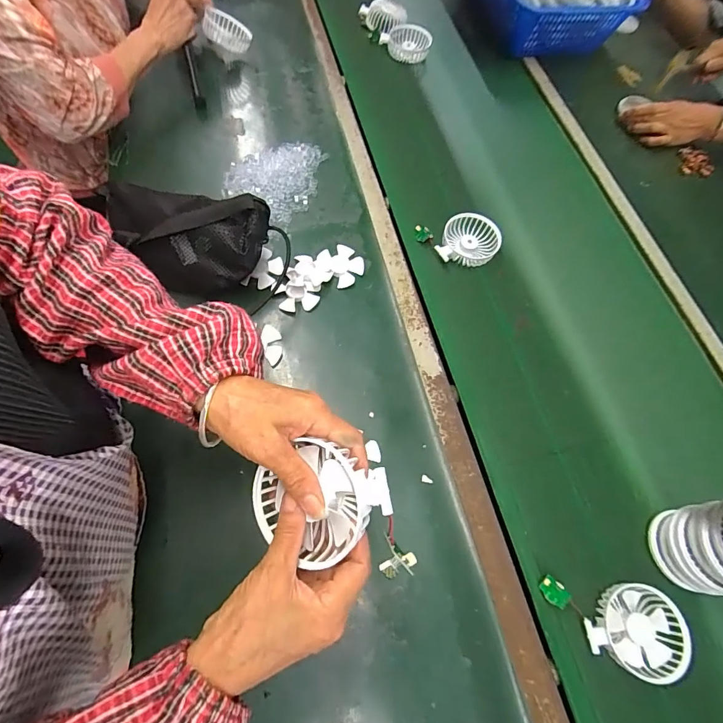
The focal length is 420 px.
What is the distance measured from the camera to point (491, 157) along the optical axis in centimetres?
72.9

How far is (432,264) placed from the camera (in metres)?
0.650

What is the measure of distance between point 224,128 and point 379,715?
2.872 feet

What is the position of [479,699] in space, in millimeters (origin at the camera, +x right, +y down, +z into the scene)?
(120, 349, 449)

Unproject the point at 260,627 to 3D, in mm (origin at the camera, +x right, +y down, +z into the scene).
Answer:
(-61, 158, 252)

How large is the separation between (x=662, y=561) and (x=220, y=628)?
50.7 centimetres

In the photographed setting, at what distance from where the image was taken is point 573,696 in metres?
0.472

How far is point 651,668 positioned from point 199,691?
47.6 cm

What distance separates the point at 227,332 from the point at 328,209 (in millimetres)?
445

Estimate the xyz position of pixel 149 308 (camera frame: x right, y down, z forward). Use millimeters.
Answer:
(-159, -40, 304)

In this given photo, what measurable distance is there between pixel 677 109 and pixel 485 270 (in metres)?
0.459

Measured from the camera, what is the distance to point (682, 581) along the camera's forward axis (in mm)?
496

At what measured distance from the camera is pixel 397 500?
525 millimetres

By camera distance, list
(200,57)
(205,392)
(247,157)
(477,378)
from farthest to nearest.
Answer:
(200,57) → (247,157) → (477,378) → (205,392)

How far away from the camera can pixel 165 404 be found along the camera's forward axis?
0.295 metres

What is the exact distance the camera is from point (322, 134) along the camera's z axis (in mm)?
718

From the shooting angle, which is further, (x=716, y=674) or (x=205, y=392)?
(x=716, y=674)

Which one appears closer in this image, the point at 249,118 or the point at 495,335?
the point at 495,335

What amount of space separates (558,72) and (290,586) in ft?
3.074

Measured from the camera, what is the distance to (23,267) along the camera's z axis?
28.3cm

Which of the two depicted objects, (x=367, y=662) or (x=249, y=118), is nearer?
(x=367, y=662)

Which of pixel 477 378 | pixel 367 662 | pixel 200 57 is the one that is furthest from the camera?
pixel 200 57

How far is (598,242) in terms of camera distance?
0.689 meters
